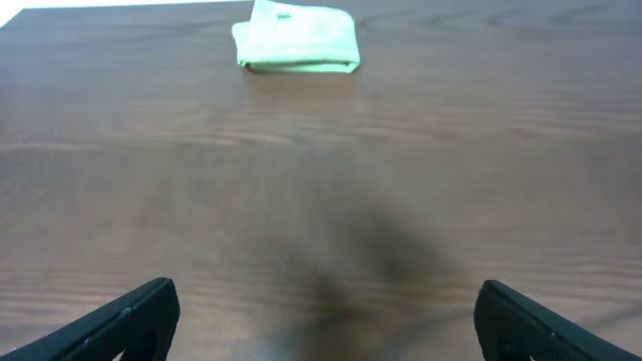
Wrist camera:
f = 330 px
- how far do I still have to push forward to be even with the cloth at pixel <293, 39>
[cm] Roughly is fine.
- 39 centimeters
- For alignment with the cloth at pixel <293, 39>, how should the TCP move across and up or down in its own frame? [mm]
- Left 39 millimeters, up 52 millimeters
